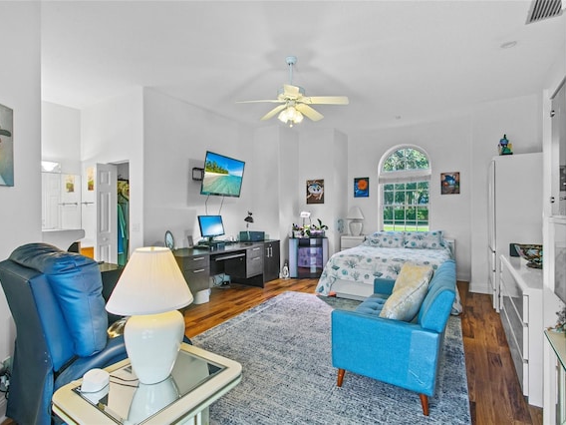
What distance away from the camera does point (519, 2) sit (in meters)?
2.40

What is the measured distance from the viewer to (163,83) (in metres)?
3.84

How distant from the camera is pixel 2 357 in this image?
1.93 meters

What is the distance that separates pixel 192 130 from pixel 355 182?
11.5 feet

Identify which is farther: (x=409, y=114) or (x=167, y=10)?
(x=409, y=114)

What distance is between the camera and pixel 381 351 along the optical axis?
6.64 ft

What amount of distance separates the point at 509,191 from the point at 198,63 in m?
3.97

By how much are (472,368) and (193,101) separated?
14.8 ft

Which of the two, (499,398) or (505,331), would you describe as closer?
(499,398)

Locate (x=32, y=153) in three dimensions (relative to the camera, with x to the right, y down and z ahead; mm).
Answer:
(-1849, -437, 2235)

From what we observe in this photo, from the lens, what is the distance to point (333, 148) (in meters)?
6.08

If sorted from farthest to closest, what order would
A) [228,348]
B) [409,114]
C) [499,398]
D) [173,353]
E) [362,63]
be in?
[409,114] → [362,63] → [228,348] → [499,398] → [173,353]

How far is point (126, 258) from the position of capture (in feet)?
14.9

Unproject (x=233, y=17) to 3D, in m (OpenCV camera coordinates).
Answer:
(-0.41, -1.60, 2.53)

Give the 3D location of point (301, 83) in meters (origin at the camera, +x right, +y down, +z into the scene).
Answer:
(0.22, -1.59, 3.81)

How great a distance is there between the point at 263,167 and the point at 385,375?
4.53 metres

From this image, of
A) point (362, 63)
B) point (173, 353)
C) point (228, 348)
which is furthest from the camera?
point (362, 63)

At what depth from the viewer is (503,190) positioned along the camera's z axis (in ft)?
12.8

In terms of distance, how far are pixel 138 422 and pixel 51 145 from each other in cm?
458

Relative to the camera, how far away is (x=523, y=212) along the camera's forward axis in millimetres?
3811

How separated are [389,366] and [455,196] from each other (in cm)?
456

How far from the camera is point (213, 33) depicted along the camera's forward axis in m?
2.75
